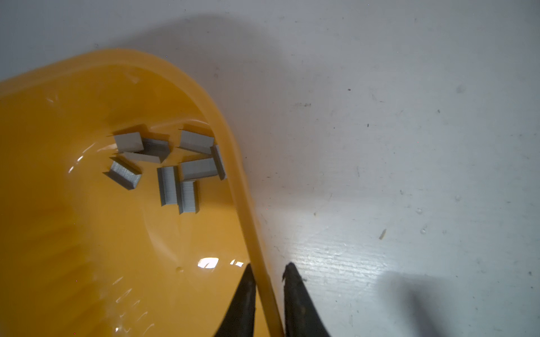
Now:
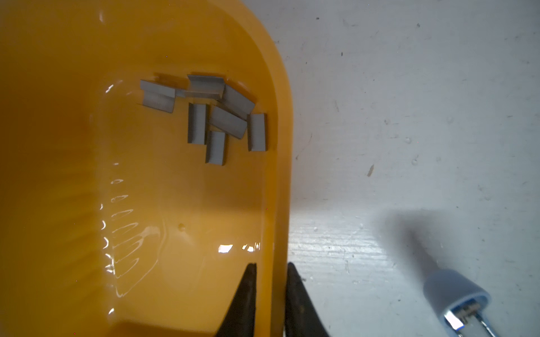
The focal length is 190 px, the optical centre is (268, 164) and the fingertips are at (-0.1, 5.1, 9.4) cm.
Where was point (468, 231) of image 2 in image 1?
[464, 299]
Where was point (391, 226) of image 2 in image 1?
[396, 287]
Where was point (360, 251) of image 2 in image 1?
[364, 307]
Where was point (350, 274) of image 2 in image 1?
[353, 328]
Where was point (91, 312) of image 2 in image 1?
out of view
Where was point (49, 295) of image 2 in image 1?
out of view
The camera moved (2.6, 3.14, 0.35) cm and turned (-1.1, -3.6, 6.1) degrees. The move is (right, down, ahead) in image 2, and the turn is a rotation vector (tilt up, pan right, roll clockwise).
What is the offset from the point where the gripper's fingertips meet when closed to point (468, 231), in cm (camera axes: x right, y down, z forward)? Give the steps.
In image 1: (464, 299)
Lens distortion: small, but non-square pixels can throw off triangulation
Depth by eye ~ 12.7 cm
Right of the camera ~ 13.4 cm
Down from the camera ~ 4.2 cm
Offset = (right, down, depth) - fingertips = (13.4, 4.2, 12.7) - (-0.1, 5.1, 9.4) = (13.5, -0.9, 3.3) cm
Is that point where the fingertips would close? no
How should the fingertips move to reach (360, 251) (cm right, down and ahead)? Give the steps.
In image 1: (364, 307)
Lens distortion: small, but non-square pixels can throw off triangulation
Depth by eye ~ 13.7 cm
Right of the camera ~ 6.6 cm
Down from the camera ~ 5.9 cm
Offset = (right, down, depth) - fingertips = (6.6, 5.9, 13.7) - (-0.1, 5.1, 9.4) = (6.7, 0.8, 4.3) cm
Is that point where the fingertips would close? no
